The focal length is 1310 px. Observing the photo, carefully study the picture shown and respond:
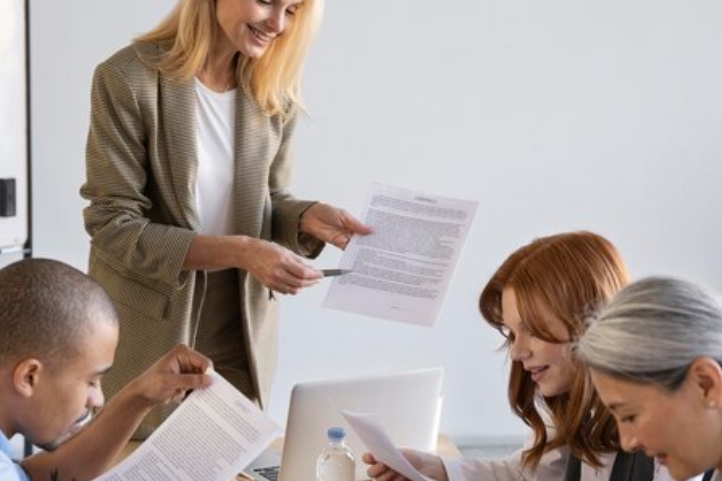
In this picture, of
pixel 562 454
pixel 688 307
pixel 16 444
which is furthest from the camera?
pixel 16 444

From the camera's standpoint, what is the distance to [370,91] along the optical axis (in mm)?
4638

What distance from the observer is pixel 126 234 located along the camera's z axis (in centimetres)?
261

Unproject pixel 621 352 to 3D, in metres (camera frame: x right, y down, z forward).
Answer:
(0.33, 0.14, 1.65)

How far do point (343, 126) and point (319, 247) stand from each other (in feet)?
5.97

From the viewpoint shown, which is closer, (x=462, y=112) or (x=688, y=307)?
(x=688, y=307)

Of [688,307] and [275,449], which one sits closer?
[688,307]

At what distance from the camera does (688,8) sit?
4.85 meters

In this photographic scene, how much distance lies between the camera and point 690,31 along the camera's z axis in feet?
16.0

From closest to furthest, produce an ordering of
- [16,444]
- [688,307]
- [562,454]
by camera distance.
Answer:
[688,307]
[562,454]
[16,444]

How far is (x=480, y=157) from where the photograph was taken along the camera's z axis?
480 cm

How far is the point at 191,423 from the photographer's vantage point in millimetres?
2105

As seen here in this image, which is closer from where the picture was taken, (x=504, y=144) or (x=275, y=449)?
(x=275, y=449)

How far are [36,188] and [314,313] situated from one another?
110cm

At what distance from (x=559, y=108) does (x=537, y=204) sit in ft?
1.18

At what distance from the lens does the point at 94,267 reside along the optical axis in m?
2.82

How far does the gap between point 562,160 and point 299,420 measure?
2755 mm

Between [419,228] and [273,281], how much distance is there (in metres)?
0.30

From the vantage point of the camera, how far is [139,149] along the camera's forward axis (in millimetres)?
2673

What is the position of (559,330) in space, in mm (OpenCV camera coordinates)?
(338, 153, 2231)

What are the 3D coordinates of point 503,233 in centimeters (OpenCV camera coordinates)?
(53, -3, 487)

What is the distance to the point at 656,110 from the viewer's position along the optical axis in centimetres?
490

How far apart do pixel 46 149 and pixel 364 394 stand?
88.6 inches
